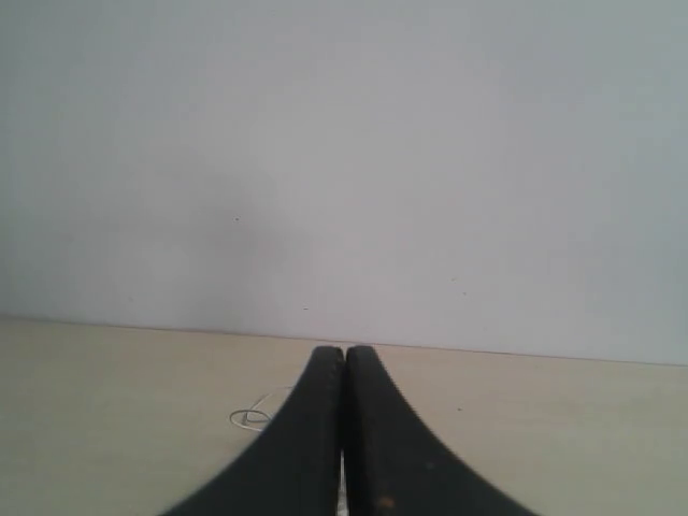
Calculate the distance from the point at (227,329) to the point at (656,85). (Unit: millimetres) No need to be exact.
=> 612 mm.
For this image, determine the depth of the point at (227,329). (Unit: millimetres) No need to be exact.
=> 752 mm.
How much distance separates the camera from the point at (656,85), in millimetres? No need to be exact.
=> 589 mm.
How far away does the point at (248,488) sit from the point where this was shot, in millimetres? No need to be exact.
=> 66 mm.
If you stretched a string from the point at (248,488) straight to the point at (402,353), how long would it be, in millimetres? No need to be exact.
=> 654 mm.
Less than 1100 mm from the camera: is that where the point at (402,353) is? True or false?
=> True.
